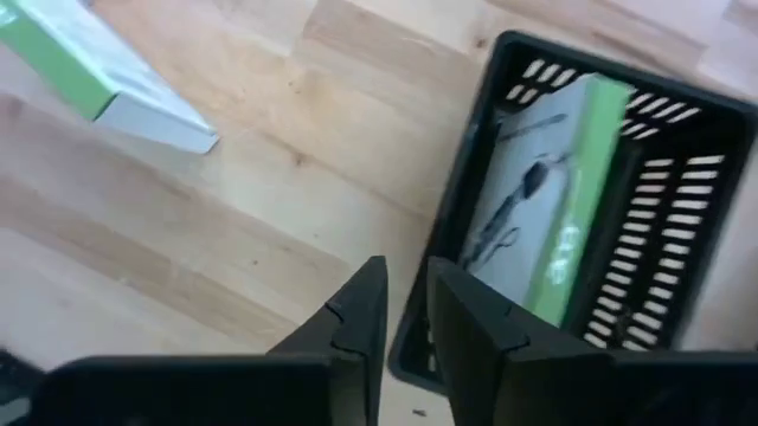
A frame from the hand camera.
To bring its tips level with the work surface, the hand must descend 109 mm.
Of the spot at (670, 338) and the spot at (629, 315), the spot at (629, 315) is lower.
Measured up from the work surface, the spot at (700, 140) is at 38 mm.
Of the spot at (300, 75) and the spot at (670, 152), the spot at (670, 152) is higher.
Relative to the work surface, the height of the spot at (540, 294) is 88 mm.
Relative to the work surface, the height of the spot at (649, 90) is 49 mm.
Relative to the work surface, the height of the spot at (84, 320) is 0 mm.
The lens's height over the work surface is 218 mm.
